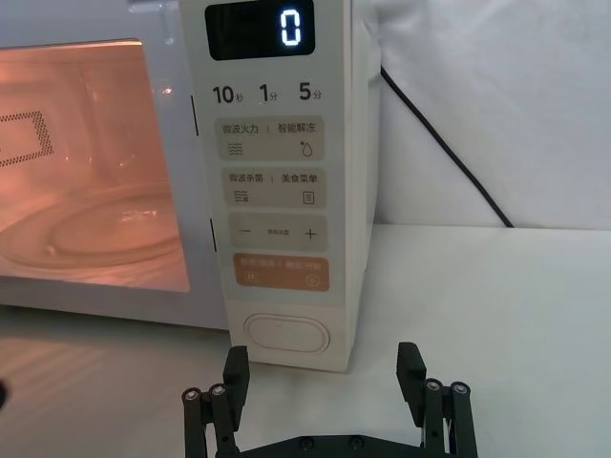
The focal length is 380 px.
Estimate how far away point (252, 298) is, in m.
0.240
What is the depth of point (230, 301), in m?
0.245
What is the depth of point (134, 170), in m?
0.563
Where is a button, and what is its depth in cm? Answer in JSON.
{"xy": [300, 334], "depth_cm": 24.4}
